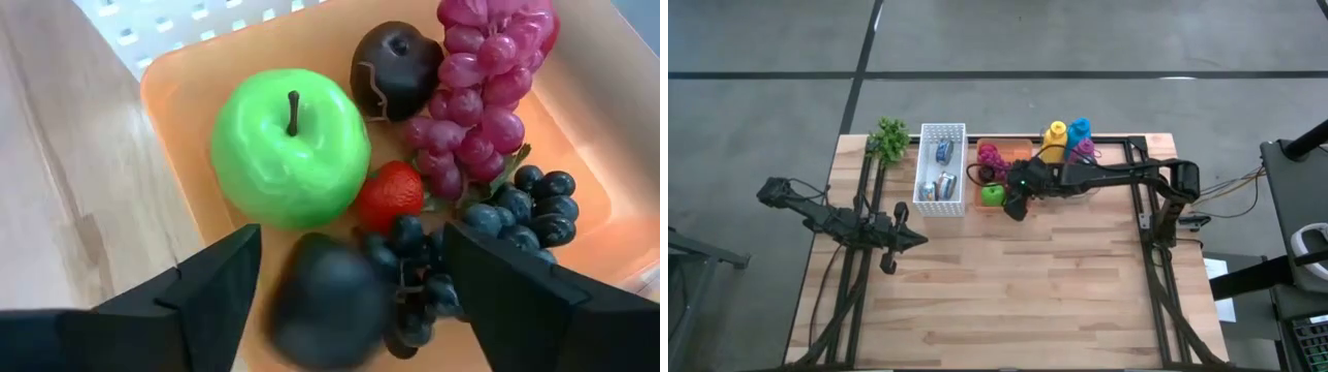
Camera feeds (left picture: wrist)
Prompt: Tell the distance of the fingers tips to the orange bin at (x=171, y=98).
Response: Something like 120 mm.

